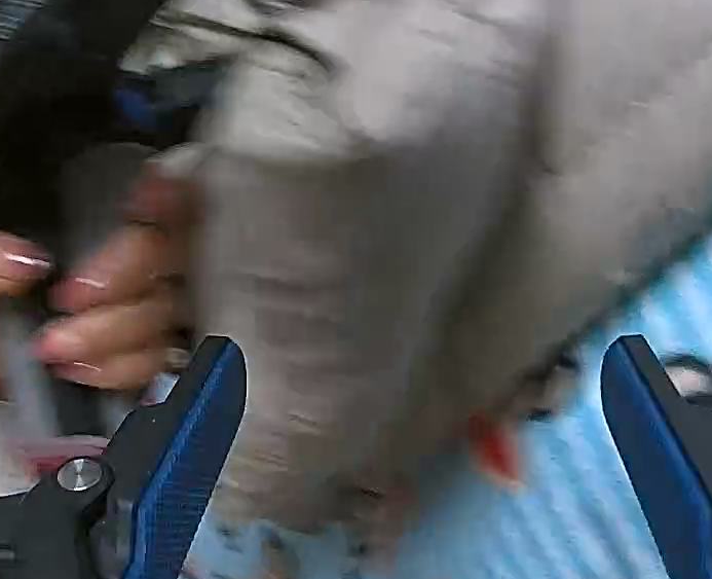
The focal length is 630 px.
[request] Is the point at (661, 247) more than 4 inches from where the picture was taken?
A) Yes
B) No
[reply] A) Yes
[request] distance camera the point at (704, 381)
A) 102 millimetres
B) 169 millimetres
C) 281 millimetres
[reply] B) 169 millimetres
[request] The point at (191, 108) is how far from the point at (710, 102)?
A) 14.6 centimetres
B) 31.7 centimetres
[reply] A) 14.6 centimetres
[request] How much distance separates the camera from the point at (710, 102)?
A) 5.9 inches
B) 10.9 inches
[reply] A) 5.9 inches
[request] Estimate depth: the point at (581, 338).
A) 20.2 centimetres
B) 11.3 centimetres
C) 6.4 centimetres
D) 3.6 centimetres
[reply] A) 20.2 centimetres
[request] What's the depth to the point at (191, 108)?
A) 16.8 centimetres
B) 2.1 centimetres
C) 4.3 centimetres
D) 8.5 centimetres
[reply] A) 16.8 centimetres
